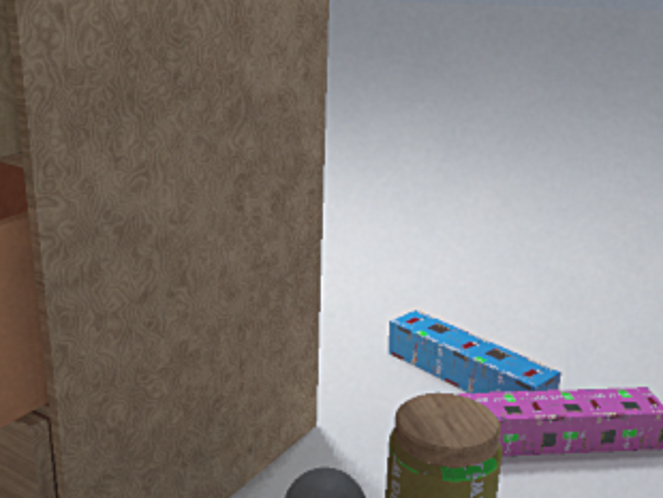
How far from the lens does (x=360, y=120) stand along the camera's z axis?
6.459ft

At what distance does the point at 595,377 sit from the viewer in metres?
0.883

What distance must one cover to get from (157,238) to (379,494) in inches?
11.85

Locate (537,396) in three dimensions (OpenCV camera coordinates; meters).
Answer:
(0.188, 0.134, 0.770)

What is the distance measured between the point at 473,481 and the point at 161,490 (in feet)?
0.734

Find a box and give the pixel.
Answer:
(578, 419)

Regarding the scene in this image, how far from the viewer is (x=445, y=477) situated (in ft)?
1.729

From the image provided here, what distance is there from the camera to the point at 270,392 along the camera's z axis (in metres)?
0.697

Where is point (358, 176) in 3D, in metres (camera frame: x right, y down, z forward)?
(0.049, -0.134, 1.543)

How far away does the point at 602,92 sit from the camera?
93.64 inches

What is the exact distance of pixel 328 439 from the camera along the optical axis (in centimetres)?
76.1

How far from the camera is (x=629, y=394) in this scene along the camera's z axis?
779 mm

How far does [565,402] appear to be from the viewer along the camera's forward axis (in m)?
0.761
